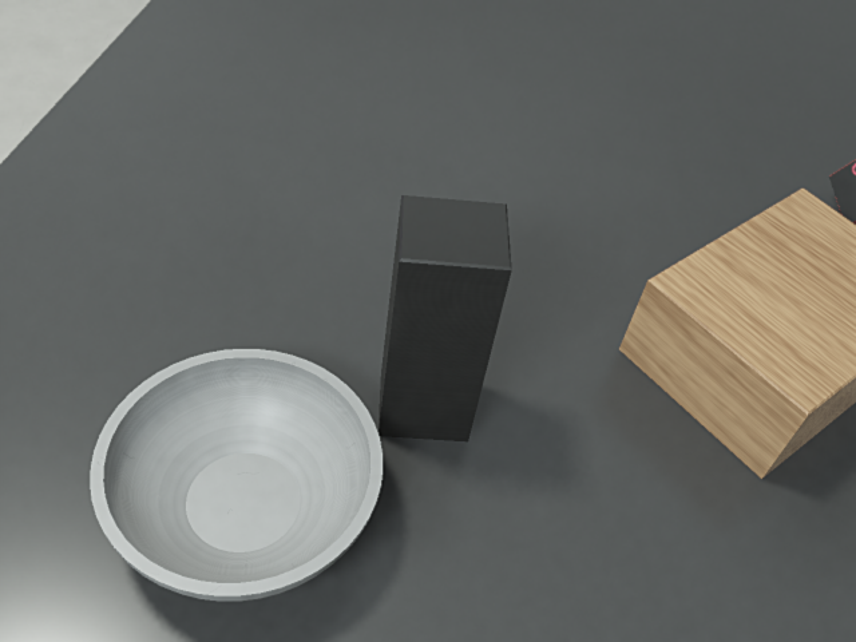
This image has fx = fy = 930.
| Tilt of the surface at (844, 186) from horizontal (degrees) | 90 deg |
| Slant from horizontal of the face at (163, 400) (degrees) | 65 deg |
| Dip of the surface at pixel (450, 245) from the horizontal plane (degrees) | 0 deg |
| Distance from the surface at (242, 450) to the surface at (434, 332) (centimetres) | 10.0 centimetres |
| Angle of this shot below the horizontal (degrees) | 49 deg |
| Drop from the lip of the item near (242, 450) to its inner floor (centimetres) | 3.0 centimetres |
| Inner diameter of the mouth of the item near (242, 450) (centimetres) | 9.7 centimetres |
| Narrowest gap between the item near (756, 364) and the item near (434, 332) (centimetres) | 7.8 centimetres |
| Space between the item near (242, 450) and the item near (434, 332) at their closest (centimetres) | 1.0 centimetres |
